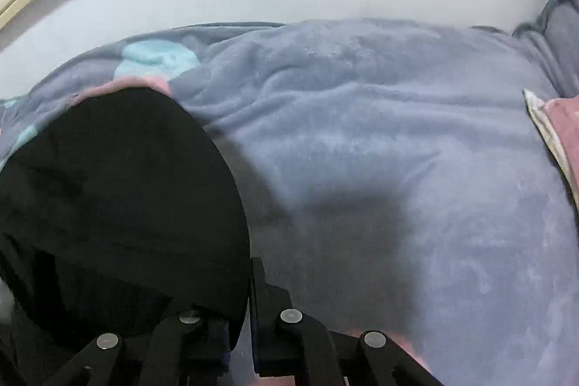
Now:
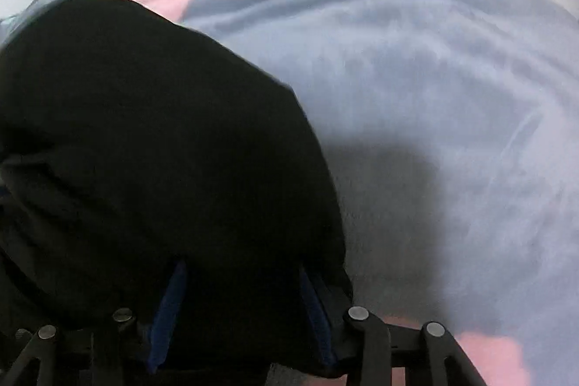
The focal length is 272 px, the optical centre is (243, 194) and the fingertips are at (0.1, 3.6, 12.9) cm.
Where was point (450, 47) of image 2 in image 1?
[347, 134]
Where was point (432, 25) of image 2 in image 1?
[333, 120]
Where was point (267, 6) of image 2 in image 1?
[217, 125]
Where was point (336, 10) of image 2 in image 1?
[260, 126]
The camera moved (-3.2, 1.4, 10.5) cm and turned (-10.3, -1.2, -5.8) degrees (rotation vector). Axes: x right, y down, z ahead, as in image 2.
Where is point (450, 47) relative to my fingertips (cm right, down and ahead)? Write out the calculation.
Match in image 1: (347, 134)
Lens distortion: too large to triangulate
Depth by eye ≈ 12.6 cm
Right of the camera ≈ 14.4 cm
Down from the camera ≈ -10.2 cm
Offset = (right, down, depth) − fingertips = (14.4, -10.2, 12.6) − (0.1, 3.6, 12.9) = (14.3, -13.8, -0.3) cm
Between the fingers? no
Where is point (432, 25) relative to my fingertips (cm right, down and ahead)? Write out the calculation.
Match in image 1: (333, 120)
Lens distortion: too large to triangulate
Depth by eye ≈ 13.3 cm
Right of the camera ≈ 13.8 cm
Down from the camera ≈ -12.4 cm
Offset = (right, down, depth) − fingertips = (13.8, -12.4, 13.3) − (0.1, 3.6, 12.9) = (13.7, -16.0, 0.4) cm
Between the fingers? no
